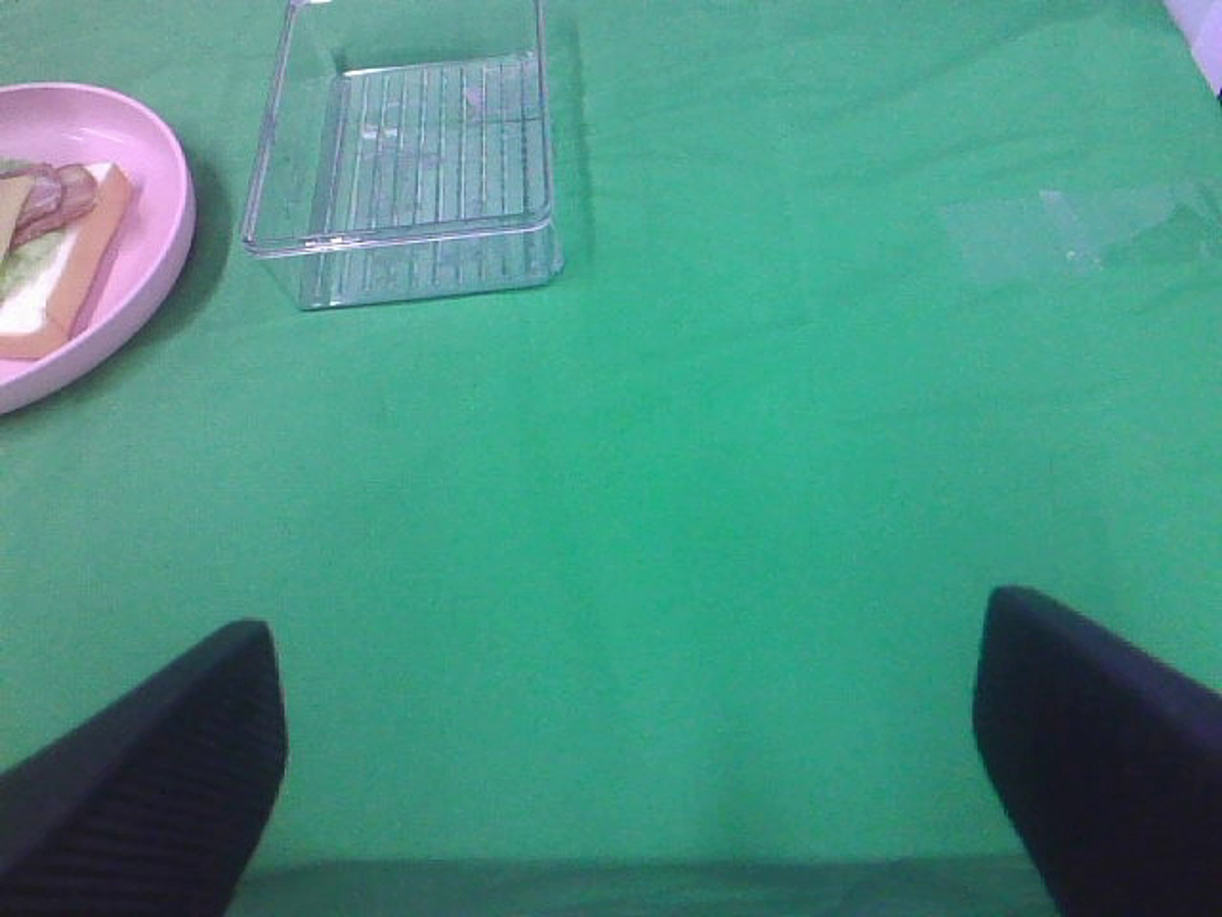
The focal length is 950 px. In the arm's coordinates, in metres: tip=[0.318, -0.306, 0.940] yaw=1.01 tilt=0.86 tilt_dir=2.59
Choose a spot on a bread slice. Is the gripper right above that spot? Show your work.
Bread slice: pixel (41, 310)
Going straight down, the gripper lands at: (603, 835)
Offset right in the picture ≈ -0.243 m
Offset up in the picture ≈ 0.212 m
Picture right, in the arm's axes = (cos(yaw), sin(yaw)) = (cos(1.01), sin(1.01)) = (0.532, 0.847)
Picture up, in the arm's axes = (-sin(yaw), cos(yaw)) = (-0.847, 0.532)
Move = offset right * picture right + offset up * picture up = -0.243 * (0.532, 0.847) + 0.212 * (-0.847, 0.532) = (-0.309, -0.093) m
New position = tip + move = (0.318, -0.306) + (-0.309, -0.093) = (0.009, -0.399) m
Distance to move = sqrt((-0.309)^2 + (-0.093)^2) = 0.323 m
Lined up (within 0.02 m)? 0.323 >= 0.02, so no
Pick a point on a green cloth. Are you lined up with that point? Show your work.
Green cloth: pixel (621, 554)
Going straight down, the gripper lands at: (603, 835)
Offset right in the picture ≈ 0.007 m
Offset up in the picture ≈ 0.096 m
Picture right, in the arm's axes = (cos(yaw), sin(yaw)) = (cos(1.01), sin(1.01)) = (0.532, 0.847)
Picture up, in the arm's axes = (-sin(yaw), cos(yaw)) = (-0.847, 0.532)
Move = offset right * picture right + offset up * picture up = 0.007 * (0.532, 0.847) + 0.096 * (-0.847, 0.532) = (-0.078, 0.057) m
New position = tip + move = (0.318, -0.306) + (-0.078, 0.057) = (0.240, -0.249) m
Distance to move = sqrt((-0.078)^2 + 0.057^2) = 0.097 m
Lined up (within 0.02 m)? 0.097 >= 0.02, so no
